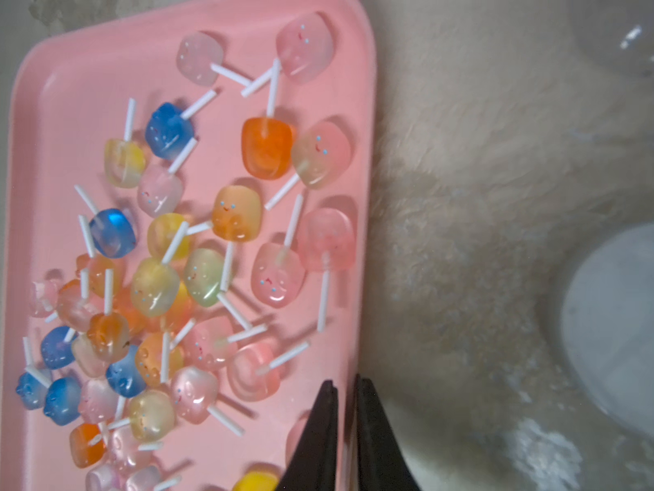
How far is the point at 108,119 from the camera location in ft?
0.527

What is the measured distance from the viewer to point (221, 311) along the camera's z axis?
0.429 feet

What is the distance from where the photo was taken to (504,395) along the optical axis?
88mm

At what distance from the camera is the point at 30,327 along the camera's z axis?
0.622 ft

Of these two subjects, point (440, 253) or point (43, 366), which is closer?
point (440, 253)

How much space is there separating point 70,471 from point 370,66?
0.849 feet

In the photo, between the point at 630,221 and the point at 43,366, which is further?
the point at 43,366

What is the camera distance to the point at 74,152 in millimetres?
173

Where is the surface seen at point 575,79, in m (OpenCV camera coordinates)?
(0.078, -0.048, 0.080)

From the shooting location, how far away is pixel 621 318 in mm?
70

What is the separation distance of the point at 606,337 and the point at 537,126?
62 mm

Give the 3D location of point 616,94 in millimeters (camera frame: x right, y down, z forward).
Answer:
(87, -42, 76)

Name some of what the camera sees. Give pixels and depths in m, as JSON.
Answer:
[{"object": "pink tray", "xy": [39, 128], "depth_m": 0.186}]

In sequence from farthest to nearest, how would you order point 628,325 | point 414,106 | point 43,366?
point 43,366 → point 414,106 → point 628,325

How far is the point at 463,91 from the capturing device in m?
0.093

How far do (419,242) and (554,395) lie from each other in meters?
0.061

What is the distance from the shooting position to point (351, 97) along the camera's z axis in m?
0.107

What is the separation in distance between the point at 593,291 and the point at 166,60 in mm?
197
